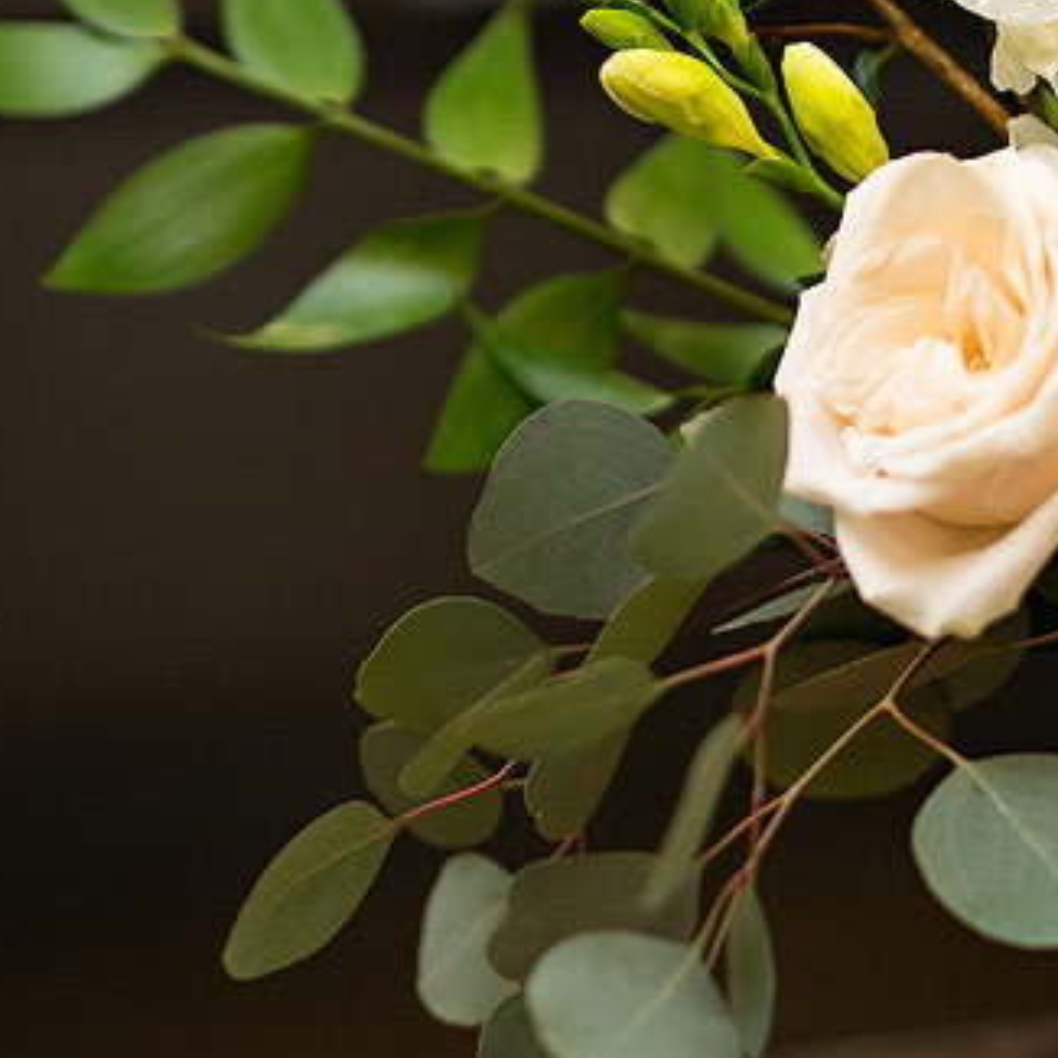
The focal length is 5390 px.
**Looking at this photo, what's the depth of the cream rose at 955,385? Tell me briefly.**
It's roughly 827 millimetres from the lens.

